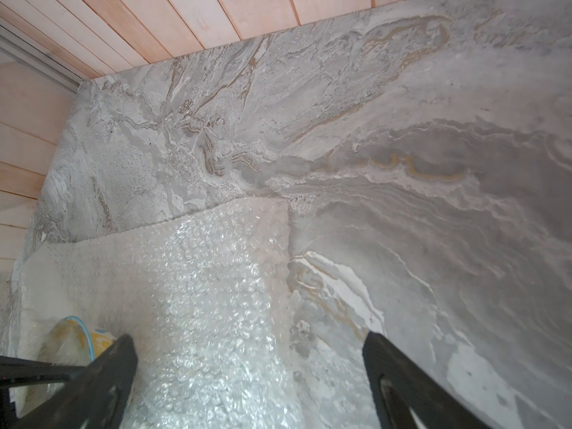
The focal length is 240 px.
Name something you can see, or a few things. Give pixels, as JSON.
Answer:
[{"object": "bowl", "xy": [72, 334]}]

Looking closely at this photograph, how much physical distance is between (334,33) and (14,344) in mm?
636

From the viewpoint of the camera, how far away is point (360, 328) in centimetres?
15.3

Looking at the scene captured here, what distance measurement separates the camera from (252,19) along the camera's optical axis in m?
0.25

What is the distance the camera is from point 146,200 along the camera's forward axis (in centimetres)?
27.4

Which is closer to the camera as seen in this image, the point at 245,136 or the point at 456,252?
the point at 456,252

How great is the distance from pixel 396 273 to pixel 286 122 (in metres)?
0.14

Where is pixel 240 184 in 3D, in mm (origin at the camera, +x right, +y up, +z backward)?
(-43, 26, -216)

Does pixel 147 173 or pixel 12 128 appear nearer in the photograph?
pixel 147 173

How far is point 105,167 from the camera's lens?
0.34 meters

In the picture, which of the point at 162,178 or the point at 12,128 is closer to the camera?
the point at 162,178

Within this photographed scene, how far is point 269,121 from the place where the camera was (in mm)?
217

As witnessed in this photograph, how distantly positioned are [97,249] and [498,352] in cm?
39.8

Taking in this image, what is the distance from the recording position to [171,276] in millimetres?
228

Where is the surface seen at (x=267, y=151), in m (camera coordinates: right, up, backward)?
(-0.017, 0.052, -0.211)

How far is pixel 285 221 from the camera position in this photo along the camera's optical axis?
18.8 centimetres

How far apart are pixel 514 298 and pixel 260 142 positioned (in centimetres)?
18.5

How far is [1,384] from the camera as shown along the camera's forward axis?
5.70 inches
